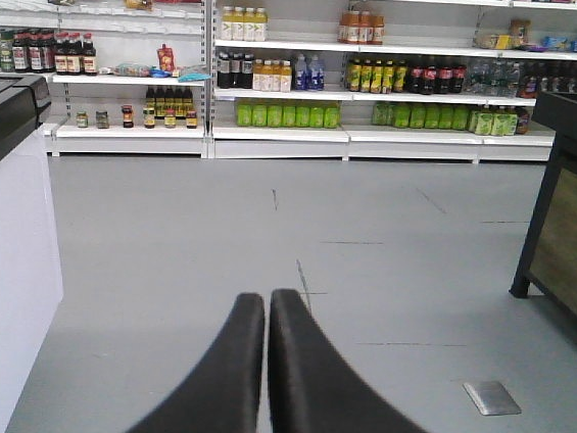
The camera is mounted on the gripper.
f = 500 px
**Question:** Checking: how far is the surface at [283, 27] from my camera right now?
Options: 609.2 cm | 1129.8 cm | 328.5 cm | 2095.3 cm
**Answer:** 328.5 cm

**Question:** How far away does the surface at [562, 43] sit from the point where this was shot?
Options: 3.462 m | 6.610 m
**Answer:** 3.462 m

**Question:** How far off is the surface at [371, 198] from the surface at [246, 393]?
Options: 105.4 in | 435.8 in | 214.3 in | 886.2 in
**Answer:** 105.4 in

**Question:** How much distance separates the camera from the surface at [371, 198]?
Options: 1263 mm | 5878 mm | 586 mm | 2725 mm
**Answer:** 2725 mm

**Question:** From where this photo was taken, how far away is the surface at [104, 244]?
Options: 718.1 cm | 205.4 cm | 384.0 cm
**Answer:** 205.4 cm

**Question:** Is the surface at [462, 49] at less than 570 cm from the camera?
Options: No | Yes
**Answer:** Yes

